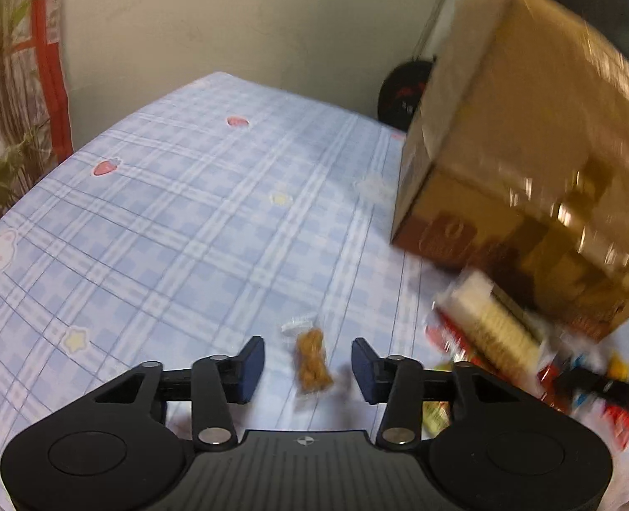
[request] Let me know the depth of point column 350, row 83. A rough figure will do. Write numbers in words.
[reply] One thousand three hundred seventy-three millimetres.
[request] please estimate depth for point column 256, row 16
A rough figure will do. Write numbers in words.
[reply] Eight hundred seventy-three millimetres.
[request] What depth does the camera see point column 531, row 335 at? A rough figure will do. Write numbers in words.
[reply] One hundred fifty-eight millimetres.
